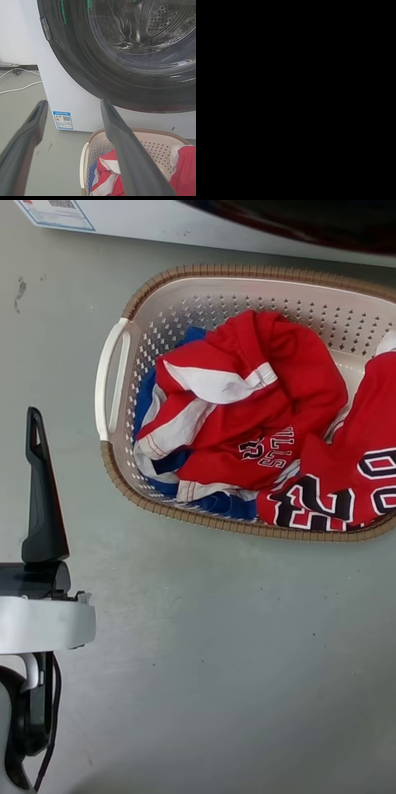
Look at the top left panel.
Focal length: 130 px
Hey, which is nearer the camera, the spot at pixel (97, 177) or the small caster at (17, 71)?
Between the spot at pixel (97, 177) and the small caster at (17, 71), the one closer to the camera is the spot at pixel (97, 177).
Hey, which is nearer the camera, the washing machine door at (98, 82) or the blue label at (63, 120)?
Between the washing machine door at (98, 82) and the blue label at (63, 120), the one closer to the camera is the washing machine door.
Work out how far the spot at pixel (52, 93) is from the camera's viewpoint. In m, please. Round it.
The distance between the lens and the spot at pixel (52, 93) is 0.43 m.
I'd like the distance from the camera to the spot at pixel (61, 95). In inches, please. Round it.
The camera is separated from the spot at pixel (61, 95) by 17 in.
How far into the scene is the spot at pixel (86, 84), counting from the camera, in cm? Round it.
Seen from the camera, the spot at pixel (86, 84) lies at a depth of 36 cm.
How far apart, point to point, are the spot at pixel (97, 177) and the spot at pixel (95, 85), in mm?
A string stretched from the spot at pixel (97, 177) to the spot at pixel (95, 85) would measure 260 mm.
